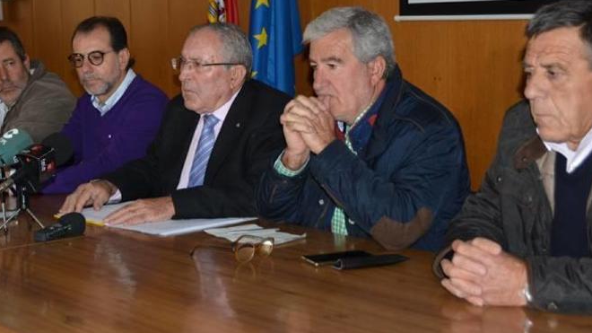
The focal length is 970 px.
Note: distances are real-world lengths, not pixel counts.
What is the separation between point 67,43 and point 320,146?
407 centimetres

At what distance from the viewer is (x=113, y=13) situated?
5.88 m

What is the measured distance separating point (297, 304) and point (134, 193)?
1543mm

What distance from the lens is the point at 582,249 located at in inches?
88.0

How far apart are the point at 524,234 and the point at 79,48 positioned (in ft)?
7.52

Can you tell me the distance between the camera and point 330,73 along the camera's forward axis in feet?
9.38

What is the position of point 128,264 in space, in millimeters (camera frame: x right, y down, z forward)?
(-415, 242, 2400)

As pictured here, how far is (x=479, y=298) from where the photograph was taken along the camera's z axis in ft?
6.54

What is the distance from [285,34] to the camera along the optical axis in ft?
14.6

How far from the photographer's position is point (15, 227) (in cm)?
291

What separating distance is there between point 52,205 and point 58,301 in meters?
1.31

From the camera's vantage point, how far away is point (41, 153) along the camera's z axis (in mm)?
2875

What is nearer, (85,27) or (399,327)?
(399,327)

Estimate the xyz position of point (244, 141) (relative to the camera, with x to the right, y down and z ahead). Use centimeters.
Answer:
(-18, -9, 331)

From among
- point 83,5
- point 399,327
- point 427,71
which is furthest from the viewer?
point 83,5

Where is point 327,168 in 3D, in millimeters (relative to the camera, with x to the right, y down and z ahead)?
(84, 5, 2576)

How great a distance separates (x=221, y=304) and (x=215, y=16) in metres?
2.75

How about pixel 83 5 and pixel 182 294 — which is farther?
pixel 83 5

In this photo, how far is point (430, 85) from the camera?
416 cm

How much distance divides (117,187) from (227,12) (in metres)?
1.51

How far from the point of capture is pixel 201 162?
135 inches

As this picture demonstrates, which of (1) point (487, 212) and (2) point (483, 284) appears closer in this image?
(2) point (483, 284)

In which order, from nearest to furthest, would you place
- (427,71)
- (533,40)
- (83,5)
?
(533,40), (427,71), (83,5)
